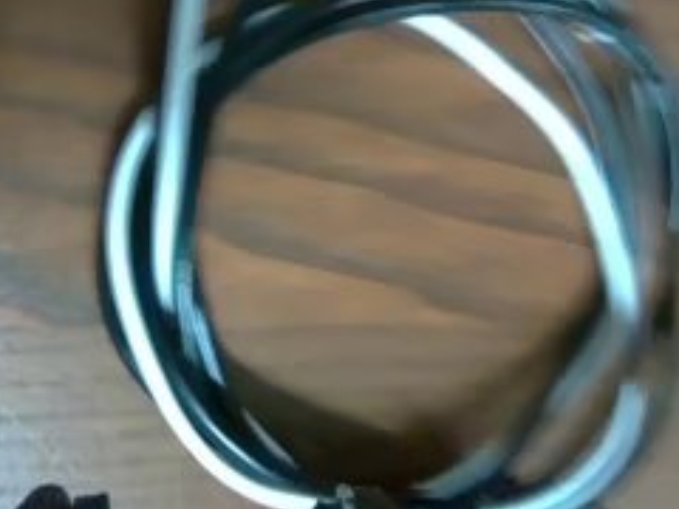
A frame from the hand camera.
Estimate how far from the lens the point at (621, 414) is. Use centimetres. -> 24.2
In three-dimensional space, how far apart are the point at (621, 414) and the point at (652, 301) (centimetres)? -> 2.9
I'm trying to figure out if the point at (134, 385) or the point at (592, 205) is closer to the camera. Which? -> point at (134, 385)
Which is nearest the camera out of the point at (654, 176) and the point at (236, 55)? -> point at (236, 55)
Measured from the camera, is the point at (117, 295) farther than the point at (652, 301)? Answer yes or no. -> no
